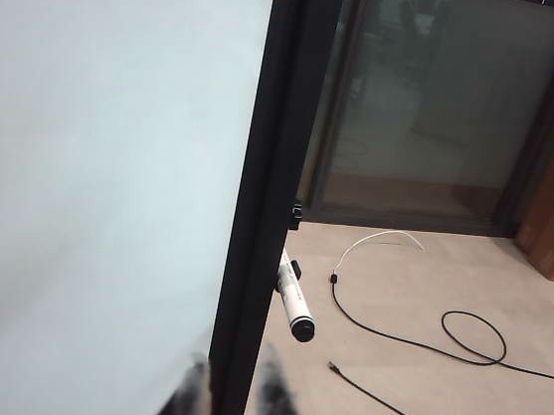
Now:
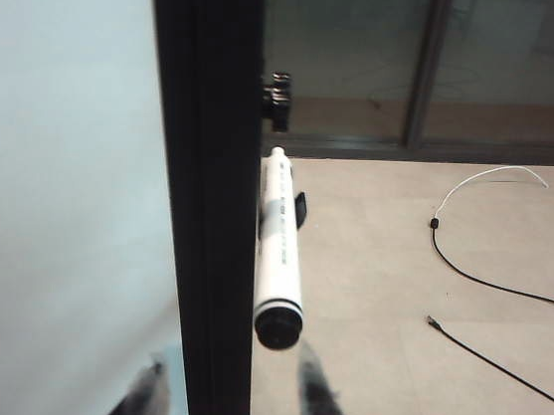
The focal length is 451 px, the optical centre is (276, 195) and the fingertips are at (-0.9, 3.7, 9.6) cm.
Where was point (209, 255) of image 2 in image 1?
[246, 297]
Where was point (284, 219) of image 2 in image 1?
[292, 276]
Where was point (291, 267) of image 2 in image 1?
[304, 301]
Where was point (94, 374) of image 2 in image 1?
[149, 380]
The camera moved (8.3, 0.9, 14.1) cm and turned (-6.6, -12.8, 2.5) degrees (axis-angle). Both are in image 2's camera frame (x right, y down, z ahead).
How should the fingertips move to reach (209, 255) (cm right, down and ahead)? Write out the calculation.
Match in image 1: (246, 297)
Lens distortion: small
With the camera's turn undone = (246, 297) rotated by (6.6, 12.8, -2.5) degrees = (350, 243)
Parallax in x = 350 - 209 = 141 px
Pixels from centre = 350 - 276 = 74 px
Depth = (focal length × move right - pixels from centre × move ahead) / parallax = (451 × 8.3 - 74 × 14.1) / 141 = (3743.3 - 1043.4) / 141 = 2699.9 / 141 = 19.1 cm
Right of the camera = (x - centre x) × depth / focal length = (209 - 276) × 19.1 / 451 = -2.8 cm
Down from the camera = (y - centre y) × depth / focal length = (255 - 195) × 19.1 / 451 = 2.5 cm
From the fingertips = (right, down, depth) - fingertips = (-2.8, 2.5, 19.1) - (-0.9, 3.7, 9.6) = (-1.9, -1.2, 9.5) cm
Between the fingers? no
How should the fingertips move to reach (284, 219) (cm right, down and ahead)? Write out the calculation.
Match in image 1: (292, 276)
Lens distortion: small
With the camera's turn undone = (292, 276) rotated by (6.6, 12.8, -2.5) degrees = (397, 222)
Parallax in x = 397 - 284 = 113 px
Pixels from centre = 397 - 276 = 121 px
Depth = (focal length × move right - pixels from centre × move ahead) / parallax = (451 × 8.3 - 121 × 14.1) / 113 = (3743.3 - 1706.1) / 113 = 2037.2 / 113 = 18.0 cm
Right of the camera = (x - centre x) × depth / focal length = (284 - 276) × 18.0 / 451 = 0.3 cm
Down from the camera = (y - centre y) × depth / focal length = (219 - 195) × 18.0 / 451 = 1.0 cm
From the fingertips = (right, down, depth) - fingertips = (0.3, 1.0, 18.0) - (-0.9, 3.7, 9.6) = (1.2, -2.7, 8.4) cm
Between the fingers? no
